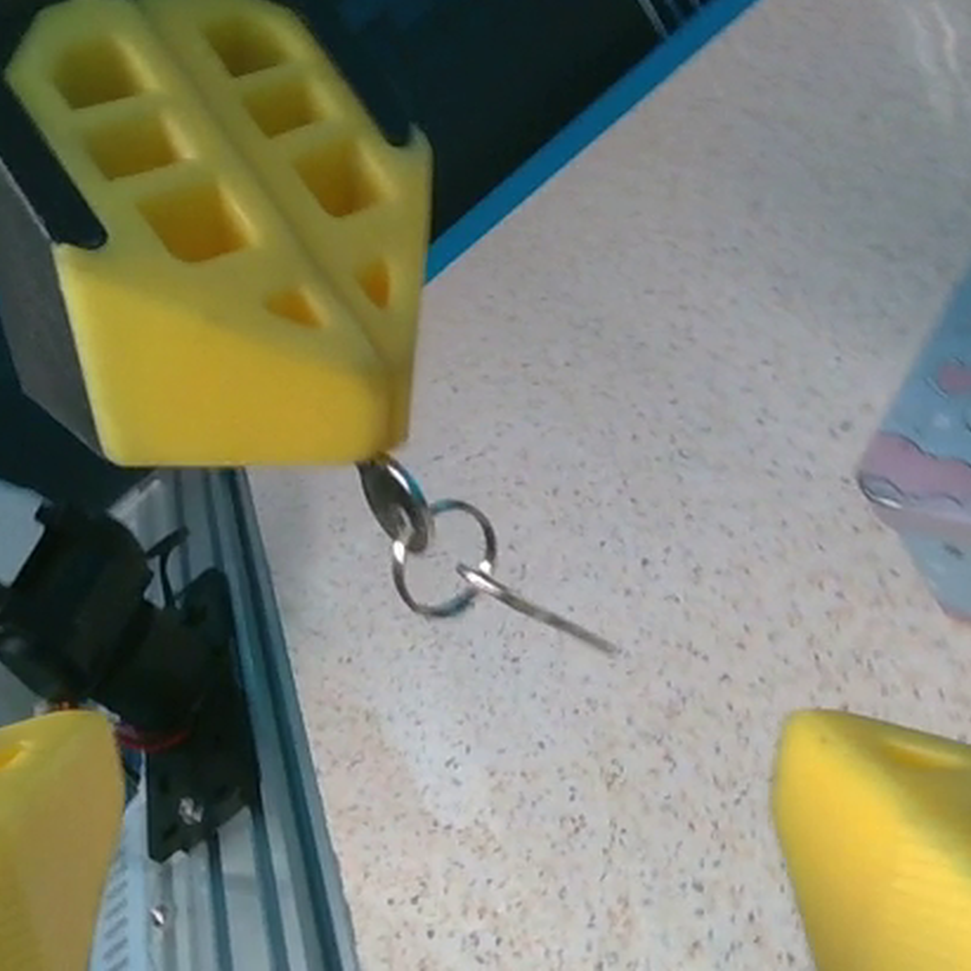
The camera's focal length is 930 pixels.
**Question:** How much lateral travel brings the tool tip in line with the key at (393, 499)?
**Answer:** Left 6 mm

**Question:** If the end effector travels 80 mm straight along where it's pointed, does it stop short of the key at (393, 499)?
**Answer:** No

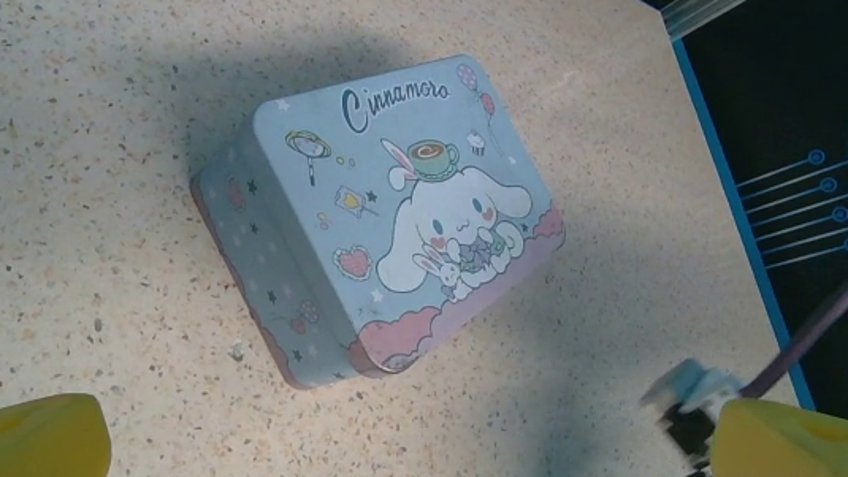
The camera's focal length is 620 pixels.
**Question:** How much lateral travel brings the tool tip in line with the tin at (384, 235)?
**Answer:** Left 11 mm

**Question:** If the end effector travels 300 mm straight along where it's pointed, does it stop short of the tin?
**Answer:** No

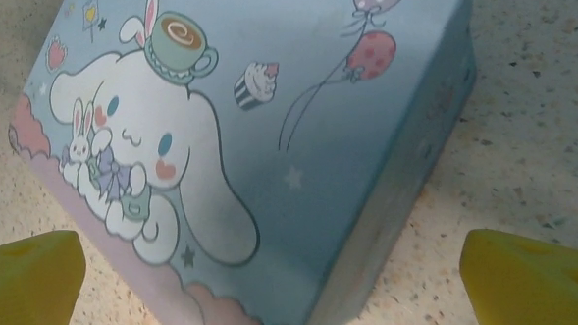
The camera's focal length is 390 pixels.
**Question:** How much lateral travel brings the tool tip in line with the tin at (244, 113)?
**Answer:** Left 8 mm

**Question:** If the end effector travels 10 mm straight along where it's pointed, does it stop short of the tin?
**Answer:** Yes

